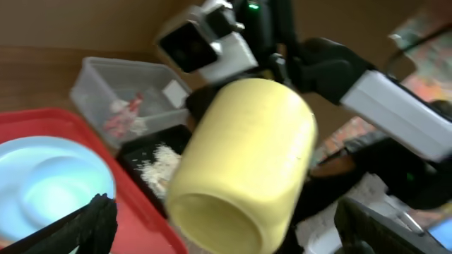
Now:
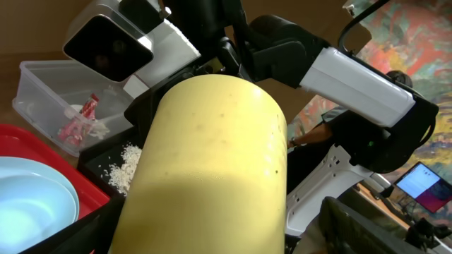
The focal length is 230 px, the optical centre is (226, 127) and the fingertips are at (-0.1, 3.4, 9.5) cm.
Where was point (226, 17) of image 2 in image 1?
[282, 36]
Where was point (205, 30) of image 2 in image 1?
[261, 45]
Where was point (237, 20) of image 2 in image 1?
[291, 38]
